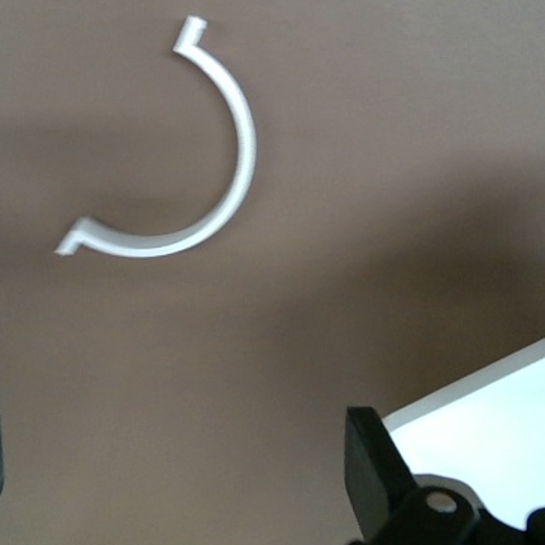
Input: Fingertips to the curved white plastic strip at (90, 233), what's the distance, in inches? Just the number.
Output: 11.0
